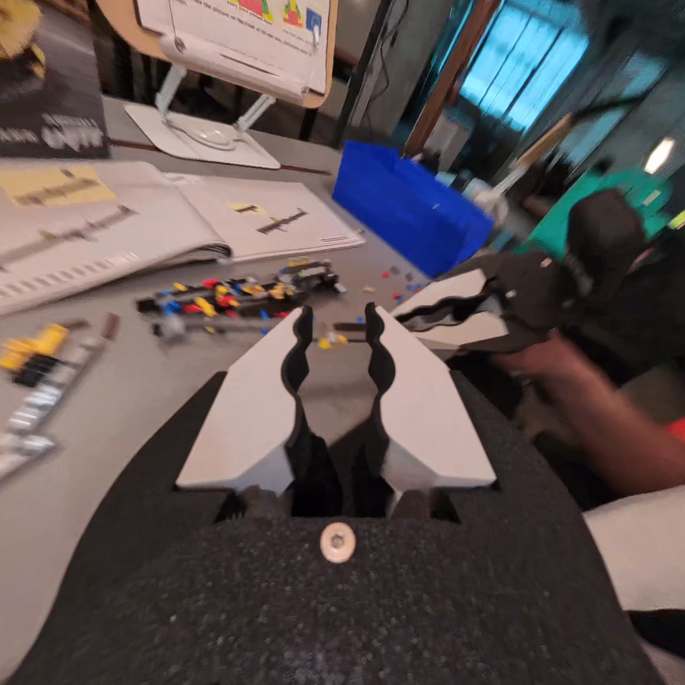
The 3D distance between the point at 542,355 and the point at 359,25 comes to 5192 mm.
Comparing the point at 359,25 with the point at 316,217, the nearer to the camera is the point at 316,217.
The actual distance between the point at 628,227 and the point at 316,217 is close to 421 mm.
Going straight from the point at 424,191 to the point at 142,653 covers 762 mm.
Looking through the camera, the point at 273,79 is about 429 mm away.
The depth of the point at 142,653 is 39 mm.
